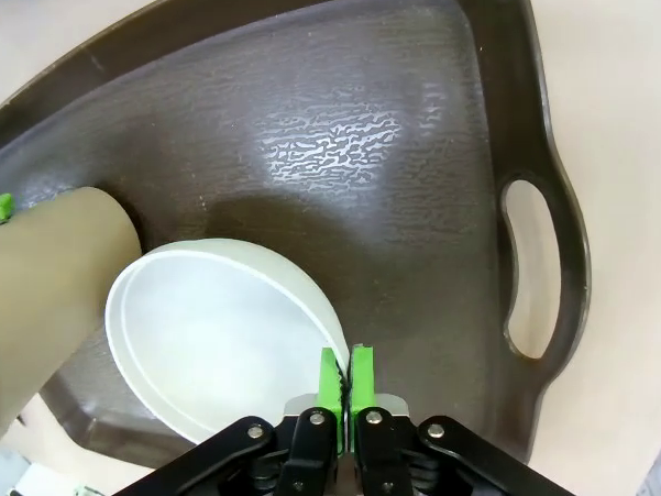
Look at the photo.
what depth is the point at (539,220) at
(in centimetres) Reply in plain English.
The point at (539,220) appears at a camera distance of 15.7cm.
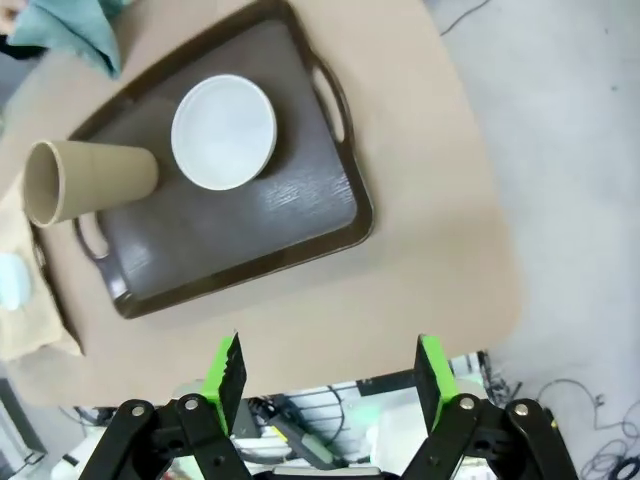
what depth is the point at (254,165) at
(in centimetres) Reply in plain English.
The point at (254,165) appears at a camera distance of 38.5cm.
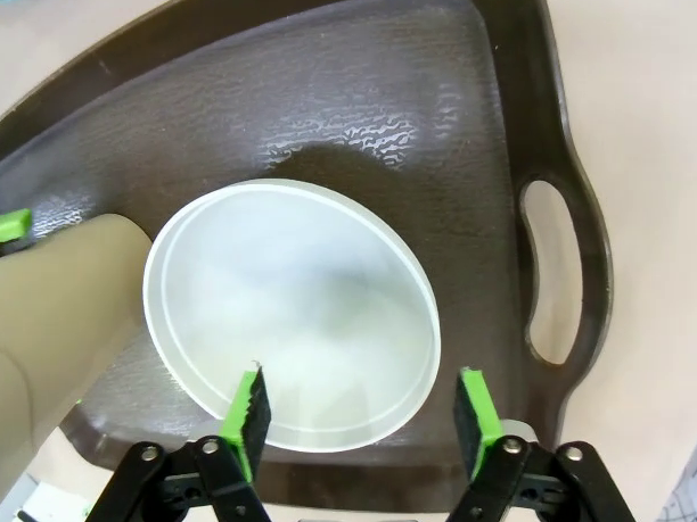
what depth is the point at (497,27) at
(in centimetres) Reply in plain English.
The point at (497,27) appears at a camera distance of 13.0cm.
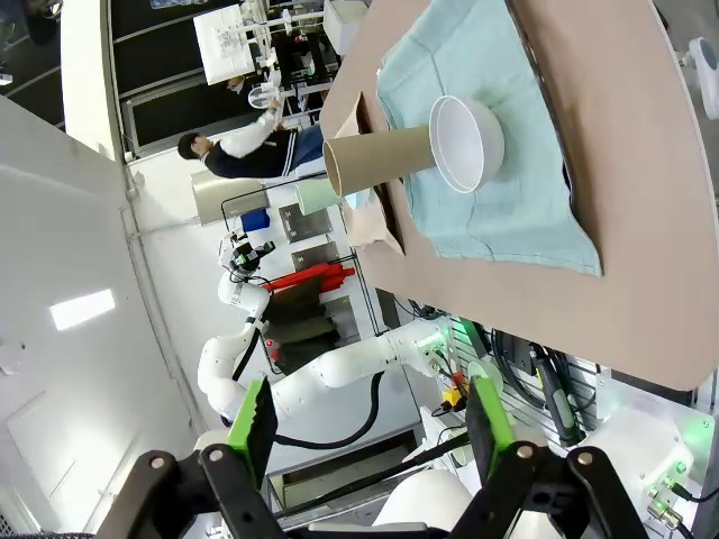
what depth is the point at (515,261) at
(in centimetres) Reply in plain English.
The point at (515,261) appears at a camera distance of 49.9cm.
